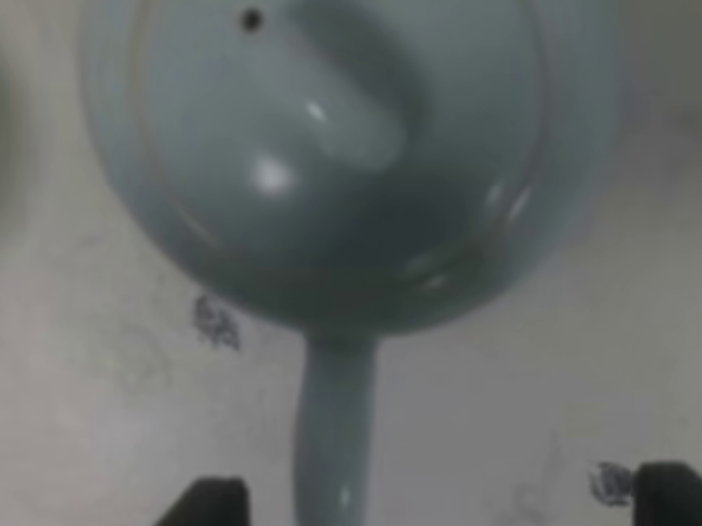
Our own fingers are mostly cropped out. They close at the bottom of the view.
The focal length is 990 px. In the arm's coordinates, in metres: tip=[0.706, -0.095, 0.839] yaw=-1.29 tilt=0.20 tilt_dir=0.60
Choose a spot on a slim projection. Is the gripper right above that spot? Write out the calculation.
Slim projection: at (332, 444)
Where the gripper would land: (425, 338)
Offset right in the image ~ -0.019 m
Offset up in the image ~ -0.022 m
Image right, in the arm's axes = (cos(yaw), sin(yaw)) = (cos(-1.29), sin(-1.29)) = (0.277, -0.961)
Image up, in the arm's axes = (-sin(yaw), cos(yaw)) = (0.961, 0.277)
Move = offset right * image right + offset up * image up = -0.019 * (0.277, -0.961) + (-0.022) * (0.961, 0.277) = (-0.026, 0.012) m
Goal = tip + move = (0.706, -0.095) + (-0.026, 0.012) = (0.680, -0.083) m
Distance to move = sqrt((-0.026)**2 + 0.012**2) = 0.029 m
Lined up (within 0.02 m)? 0.029 >= 0.02, so no
